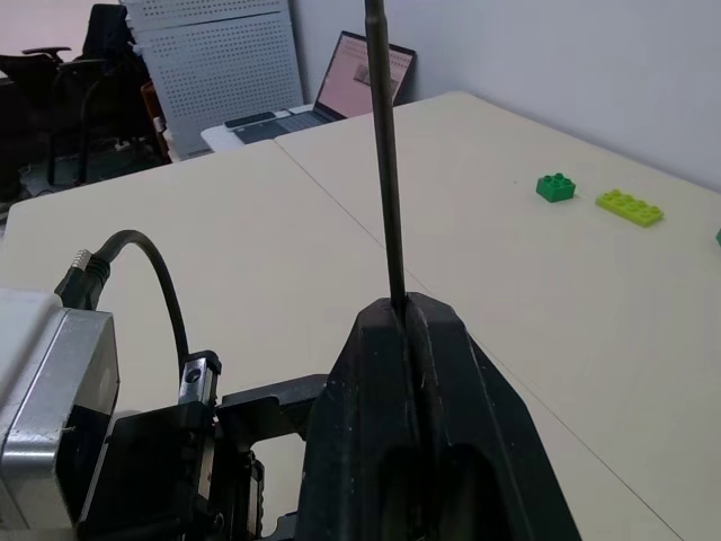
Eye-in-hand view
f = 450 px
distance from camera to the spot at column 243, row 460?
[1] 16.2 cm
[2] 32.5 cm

[1]

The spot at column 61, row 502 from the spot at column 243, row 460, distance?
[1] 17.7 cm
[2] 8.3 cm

[2]

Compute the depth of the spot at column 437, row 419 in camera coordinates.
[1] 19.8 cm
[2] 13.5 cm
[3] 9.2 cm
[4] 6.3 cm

[4]

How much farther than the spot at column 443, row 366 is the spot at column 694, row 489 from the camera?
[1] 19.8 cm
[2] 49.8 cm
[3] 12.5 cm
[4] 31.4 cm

[1]

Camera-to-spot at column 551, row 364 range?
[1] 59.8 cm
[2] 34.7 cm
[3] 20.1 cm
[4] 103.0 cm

[2]

